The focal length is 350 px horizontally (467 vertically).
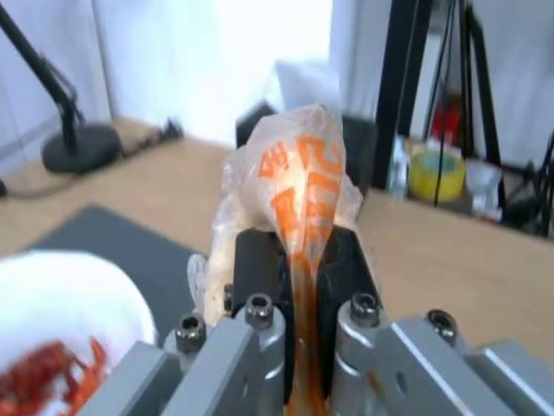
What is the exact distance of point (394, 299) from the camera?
45.8 cm

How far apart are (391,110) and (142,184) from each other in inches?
19.43

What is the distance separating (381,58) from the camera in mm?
790

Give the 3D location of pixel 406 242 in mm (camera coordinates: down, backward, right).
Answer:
(42, -552, 202)

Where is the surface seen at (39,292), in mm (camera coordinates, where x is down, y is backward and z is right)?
(62, -325, -235)

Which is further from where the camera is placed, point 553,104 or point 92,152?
point 553,104

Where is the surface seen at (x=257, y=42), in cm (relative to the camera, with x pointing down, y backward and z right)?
(-22.3, -62.8, -3.6)

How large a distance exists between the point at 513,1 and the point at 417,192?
1885 mm

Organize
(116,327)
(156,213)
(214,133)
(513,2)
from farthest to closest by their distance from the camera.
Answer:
(513,2) > (214,133) > (156,213) > (116,327)

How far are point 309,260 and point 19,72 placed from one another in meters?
1.044

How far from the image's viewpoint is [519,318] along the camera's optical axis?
444 mm

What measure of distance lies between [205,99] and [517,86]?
2.355m

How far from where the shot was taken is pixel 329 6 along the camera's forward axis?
0.567 m

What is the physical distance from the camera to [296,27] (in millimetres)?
594

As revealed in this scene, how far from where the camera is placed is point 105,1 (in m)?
0.728

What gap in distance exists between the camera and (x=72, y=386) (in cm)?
32.0

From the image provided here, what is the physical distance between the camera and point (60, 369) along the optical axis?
326 mm

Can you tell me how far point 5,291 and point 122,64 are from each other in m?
0.553

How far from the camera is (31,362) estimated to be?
0.323 meters

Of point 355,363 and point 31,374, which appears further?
point 31,374

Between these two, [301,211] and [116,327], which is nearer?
[301,211]

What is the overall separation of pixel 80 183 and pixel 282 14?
443 mm

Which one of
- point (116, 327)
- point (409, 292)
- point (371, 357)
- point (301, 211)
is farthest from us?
point (409, 292)
